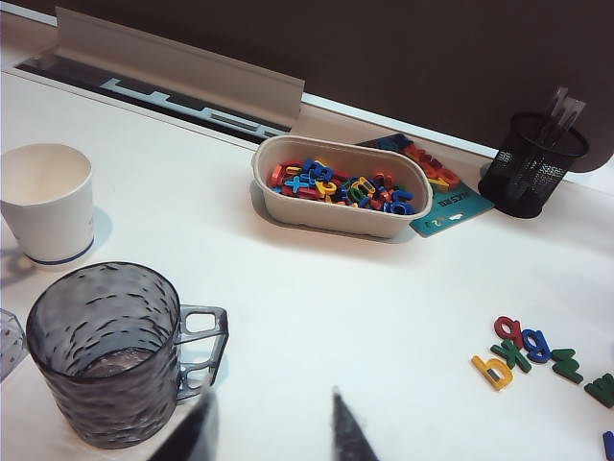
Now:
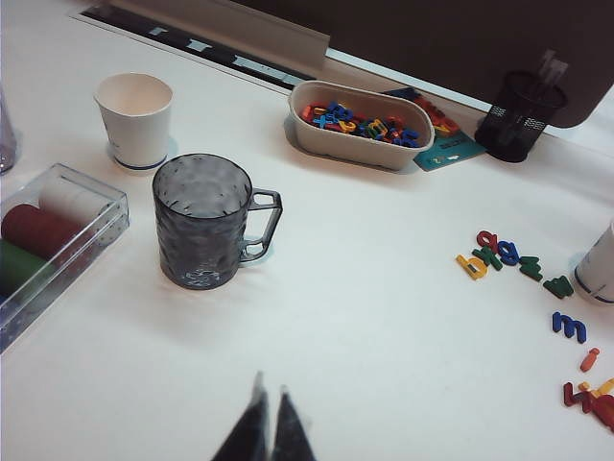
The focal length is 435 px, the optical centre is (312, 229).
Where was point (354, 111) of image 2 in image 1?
[334, 169]
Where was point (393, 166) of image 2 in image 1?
[384, 235]
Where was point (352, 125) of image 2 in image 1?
[332, 186]
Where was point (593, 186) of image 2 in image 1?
out of view
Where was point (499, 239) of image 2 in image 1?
[523, 327]
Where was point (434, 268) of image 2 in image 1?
[444, 378]
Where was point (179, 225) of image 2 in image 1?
[65, 386]
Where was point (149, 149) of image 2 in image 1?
[62, 239]
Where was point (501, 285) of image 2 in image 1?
[532, 395]
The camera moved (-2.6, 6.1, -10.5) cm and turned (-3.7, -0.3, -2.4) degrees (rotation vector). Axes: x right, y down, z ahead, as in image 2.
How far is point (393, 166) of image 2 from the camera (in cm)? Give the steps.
In image 1: (384, 235)
Lens distortion: small
Corrected for the turn = (384, 235) rotated by (3.7, 0.3, 2.4) degrees = (387, 210)
Disparity in y = 210 - 166 = 44 px
Pixels from centre = 210 - 229 = -19 px
Depth = (focal length × move down - pixels from centre × move ahead) / disparity = (435 × 6.1 - (-19) × (-10.5)) / 44 = (2653.5 - 199.5) / 44 = 2454 / 44 = 55.8 cm
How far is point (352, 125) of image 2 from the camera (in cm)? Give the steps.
In image 1: (332, 186)
Lens distortion: small
Corrected for the turn = (332, 186) rotated by (3.7, 0.3, 2.4) degrees = (337, 158)
Disparity in y = 158 - 125 = 33 px
Pixels from centre = 158 - 229 = -71 px
Depth = (focal length × move down - pixels from centre × move ahead) / disparity = (435 × 6.1 - (-71) × (-10.5)) / 33 = (2653.5 - 745.5) / 33 = 1908 / 33 = 57.8 cm
